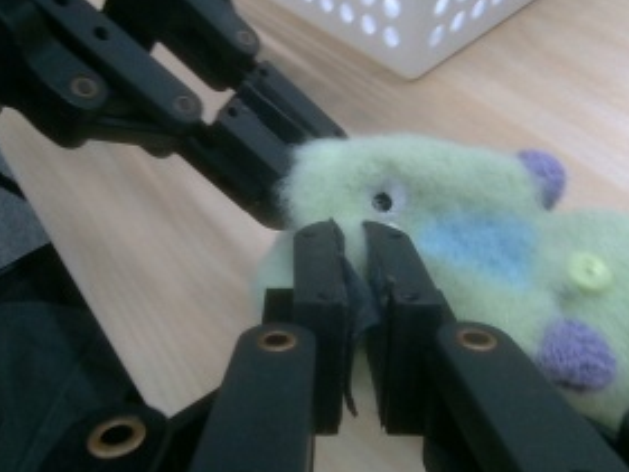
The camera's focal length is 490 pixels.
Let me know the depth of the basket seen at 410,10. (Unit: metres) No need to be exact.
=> 0.20 m
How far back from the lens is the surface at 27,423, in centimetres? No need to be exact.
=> 26 cm
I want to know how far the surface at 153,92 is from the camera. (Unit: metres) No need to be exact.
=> 0.11 m
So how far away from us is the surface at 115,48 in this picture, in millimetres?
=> 107 mm
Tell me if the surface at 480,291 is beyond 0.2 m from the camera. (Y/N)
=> N
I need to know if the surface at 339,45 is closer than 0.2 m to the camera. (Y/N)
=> N
